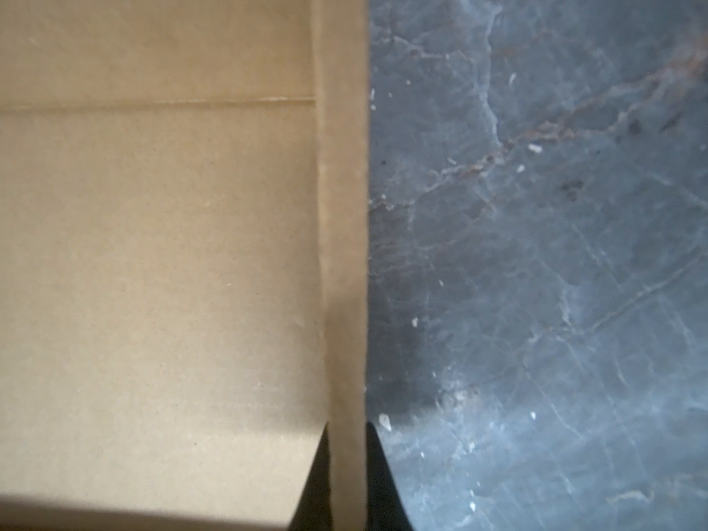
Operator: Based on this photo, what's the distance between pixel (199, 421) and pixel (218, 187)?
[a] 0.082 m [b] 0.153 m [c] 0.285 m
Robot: [a] 0.082 m
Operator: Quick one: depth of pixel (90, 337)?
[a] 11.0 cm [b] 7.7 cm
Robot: [a] 11.0 cm
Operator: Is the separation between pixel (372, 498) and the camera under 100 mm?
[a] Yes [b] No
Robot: [a] Yes
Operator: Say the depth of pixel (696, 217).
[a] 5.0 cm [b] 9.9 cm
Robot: [b] 9.9 cm
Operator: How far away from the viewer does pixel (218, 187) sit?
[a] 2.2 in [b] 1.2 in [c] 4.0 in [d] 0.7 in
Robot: [c] 4.0 in
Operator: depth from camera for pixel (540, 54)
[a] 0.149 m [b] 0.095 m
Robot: [b] 0.095 m
